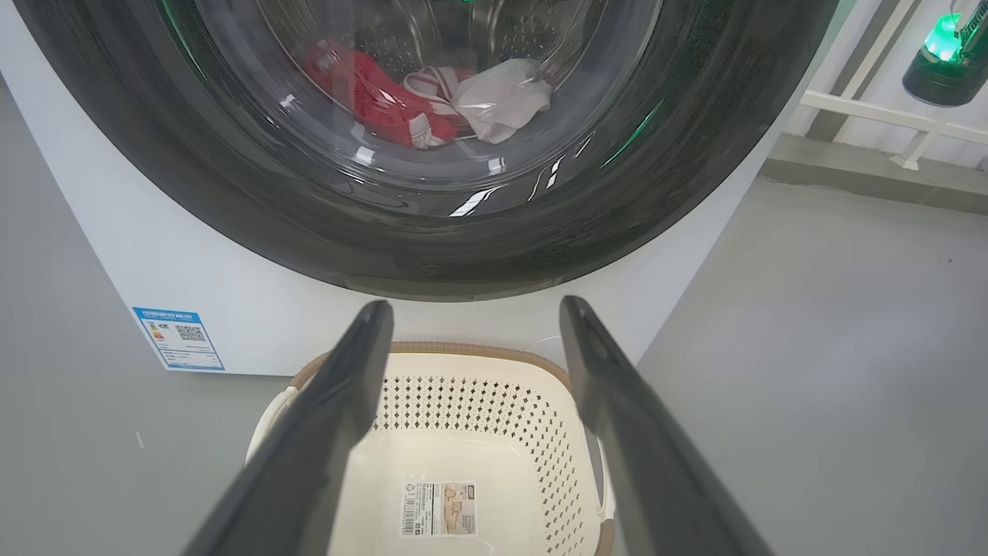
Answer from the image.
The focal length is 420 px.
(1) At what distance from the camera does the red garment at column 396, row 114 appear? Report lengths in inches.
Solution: About 15.7 inches.
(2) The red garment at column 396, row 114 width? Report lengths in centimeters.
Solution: About 5.1 centimeters.
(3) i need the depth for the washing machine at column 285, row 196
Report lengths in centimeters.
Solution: About 32.8 centimeters.
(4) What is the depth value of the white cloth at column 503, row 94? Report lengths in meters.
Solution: About 0.409 meters.
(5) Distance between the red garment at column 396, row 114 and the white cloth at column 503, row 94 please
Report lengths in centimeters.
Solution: About 10.6 centimeters.
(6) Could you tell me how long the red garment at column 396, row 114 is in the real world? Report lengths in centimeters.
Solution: About 14.4 centimeters.
